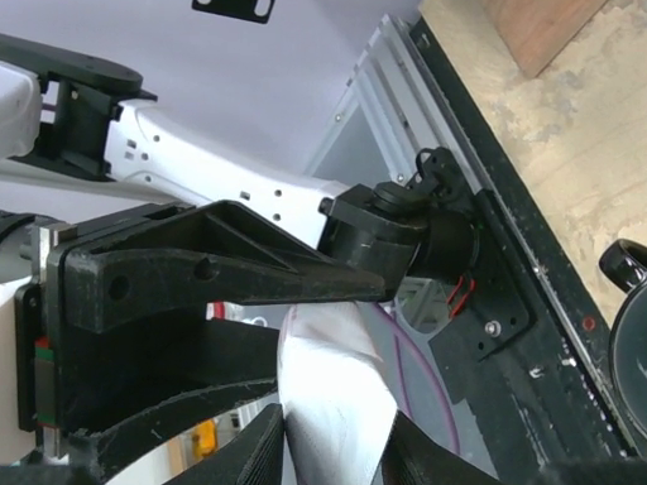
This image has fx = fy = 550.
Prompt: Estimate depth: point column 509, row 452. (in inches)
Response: I'd estimate 16.6 inches.

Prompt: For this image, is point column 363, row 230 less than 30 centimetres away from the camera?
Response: No.

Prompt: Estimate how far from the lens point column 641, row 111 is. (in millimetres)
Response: Depth: 370 millimetres.

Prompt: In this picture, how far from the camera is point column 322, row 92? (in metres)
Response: Depth: 0.700 metres.

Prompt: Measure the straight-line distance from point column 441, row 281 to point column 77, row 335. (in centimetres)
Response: It comes to 36.6 centimetres.

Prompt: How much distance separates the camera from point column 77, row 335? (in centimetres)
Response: Somewhere near 16.6 centimetres.

